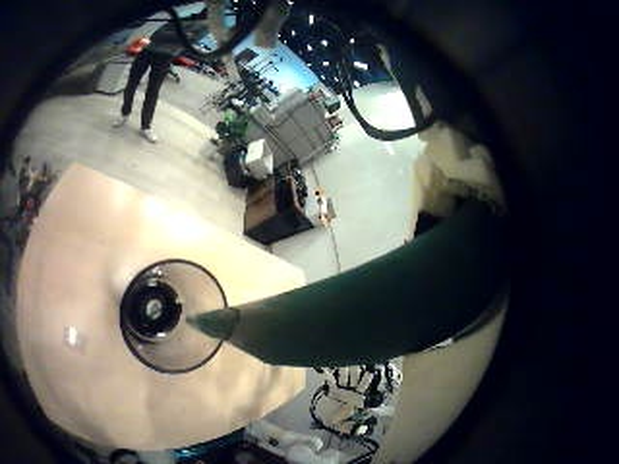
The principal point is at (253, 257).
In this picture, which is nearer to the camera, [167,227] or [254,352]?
[254,352]

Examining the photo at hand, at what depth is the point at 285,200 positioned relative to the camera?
1.514 m

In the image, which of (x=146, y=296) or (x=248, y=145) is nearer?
(x=146, y=296)

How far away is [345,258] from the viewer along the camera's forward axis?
46.14 inches

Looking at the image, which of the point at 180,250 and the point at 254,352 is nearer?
the point at 254,352

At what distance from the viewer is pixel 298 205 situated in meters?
1.278

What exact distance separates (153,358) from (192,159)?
73.12 inches

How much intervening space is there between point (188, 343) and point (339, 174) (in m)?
2.027

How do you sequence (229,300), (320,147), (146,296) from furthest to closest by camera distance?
(320,147) > (229,300) > (146,296)

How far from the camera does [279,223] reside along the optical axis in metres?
1.483

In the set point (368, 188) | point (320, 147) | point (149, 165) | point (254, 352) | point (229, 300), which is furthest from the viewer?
point (320, 147)

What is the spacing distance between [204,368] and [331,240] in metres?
1.424

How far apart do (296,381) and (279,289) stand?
54.5 cm

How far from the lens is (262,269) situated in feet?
2.045

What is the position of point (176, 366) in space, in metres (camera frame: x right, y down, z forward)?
(-0.079, 0.114, 0.117)

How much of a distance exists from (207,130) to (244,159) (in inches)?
37.75

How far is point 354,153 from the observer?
132.3 cm

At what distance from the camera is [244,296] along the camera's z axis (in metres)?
0.513

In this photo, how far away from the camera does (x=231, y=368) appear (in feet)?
1.284

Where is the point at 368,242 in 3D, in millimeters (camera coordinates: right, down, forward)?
(1010, -126, 1048)

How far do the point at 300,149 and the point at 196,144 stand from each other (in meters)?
1.388

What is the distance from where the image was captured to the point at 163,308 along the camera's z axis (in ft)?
0.806

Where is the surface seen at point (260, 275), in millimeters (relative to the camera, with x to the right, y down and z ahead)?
(32, 78, 605)
